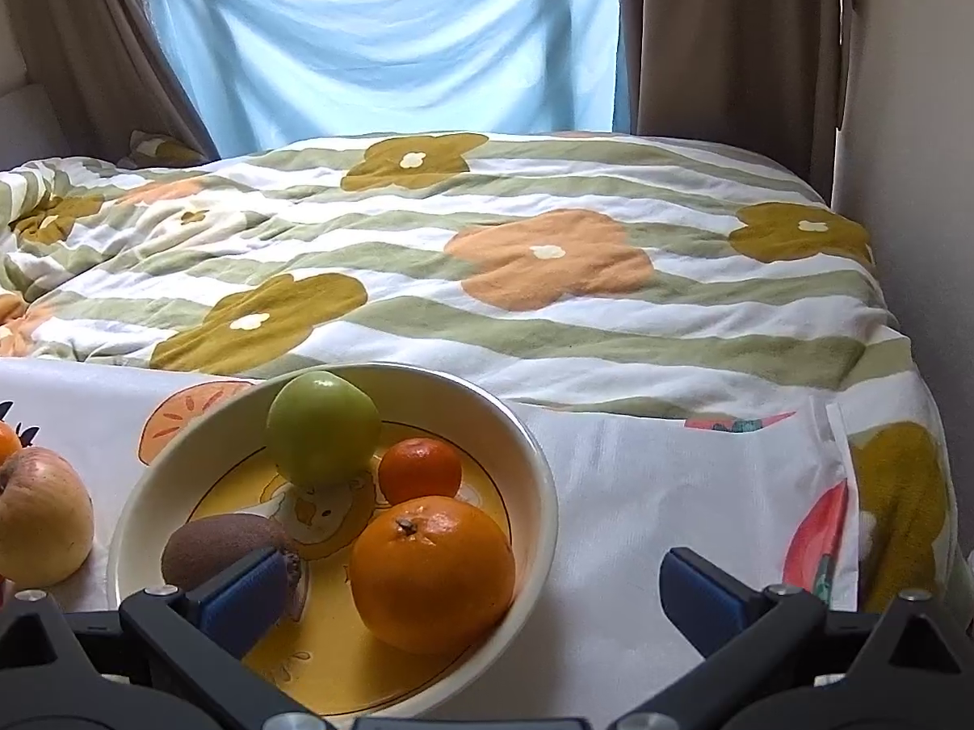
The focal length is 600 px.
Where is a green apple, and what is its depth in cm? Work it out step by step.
Position in the image: (323, 427)
Opposite edges: (295, 483), (345, 381)
Apparent size = √((345 - 295)² + (483 - 381)²) = 114 px
Physical size ≈ 5.4 cm
Depth = focal length × physical size / apparent size = 600 × 5.4 / 114 = 28.4 cm
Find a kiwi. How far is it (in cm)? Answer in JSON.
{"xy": [207, 547], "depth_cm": 22.6}
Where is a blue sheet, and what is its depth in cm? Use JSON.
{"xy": [381, 23], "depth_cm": 130.6}
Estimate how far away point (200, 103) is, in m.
1.514
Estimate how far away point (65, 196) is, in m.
1.221
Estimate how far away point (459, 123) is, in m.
1.456
